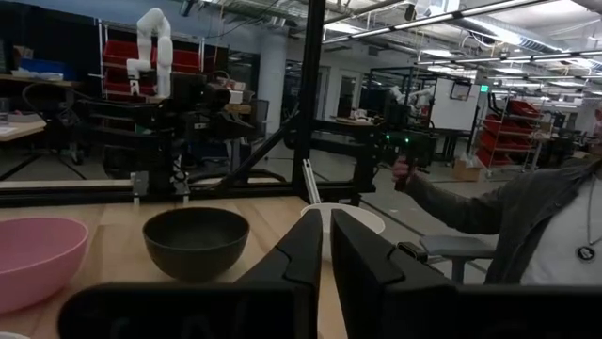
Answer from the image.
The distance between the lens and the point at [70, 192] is 0.68 metres.
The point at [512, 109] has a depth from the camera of 4.41 metres.
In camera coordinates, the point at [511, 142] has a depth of 4.40 metres.
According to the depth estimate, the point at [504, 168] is 4.46 metres from the camera.
